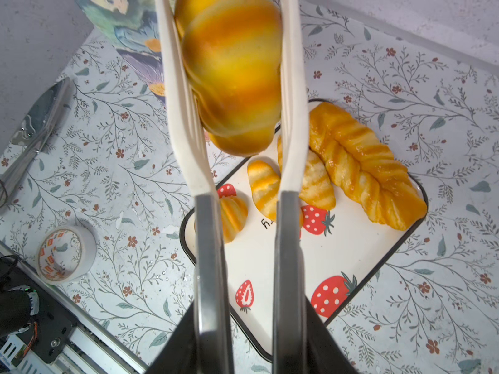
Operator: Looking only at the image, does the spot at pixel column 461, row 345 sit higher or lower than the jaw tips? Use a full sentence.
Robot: The spot at pixel column 461, row 345 is lower in the image.
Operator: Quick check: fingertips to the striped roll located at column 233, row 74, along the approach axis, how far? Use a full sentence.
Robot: Along the tool axis, the striped roll located at column 233, row 74 sits beyond the tool tip by 4.1 centimeters.
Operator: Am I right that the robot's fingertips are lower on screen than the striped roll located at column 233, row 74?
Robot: Yes.
